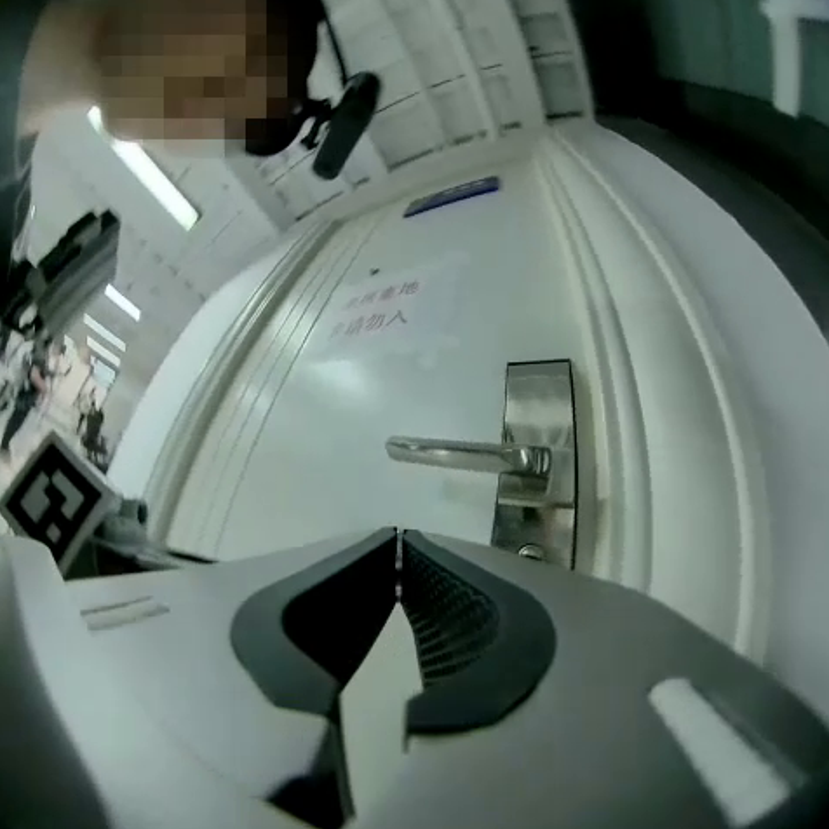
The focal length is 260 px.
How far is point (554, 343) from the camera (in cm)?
27.6
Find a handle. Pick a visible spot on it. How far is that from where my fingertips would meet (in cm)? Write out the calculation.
Where the fingertips would meet: pixel (395, 524), depth ≈ 10.7 cm
Handle: pixel (436, 451), depth ≈ 20.6 cm
Ahead = object depth - fingertip depth = 20.6 - 10.7 = 9.9 cm
Right of the fingertips ≈ 2.7 cm
Down from the fingertips ≈ -1.2 cm
Straight-line distance = sqrt(ahead^2 + right^2 + down^2) = sqrt(9.9^2 + 2.7^2 + (-1.2)^2) = 10.3 cm
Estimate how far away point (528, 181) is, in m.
0.508
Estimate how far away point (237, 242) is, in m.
1.905
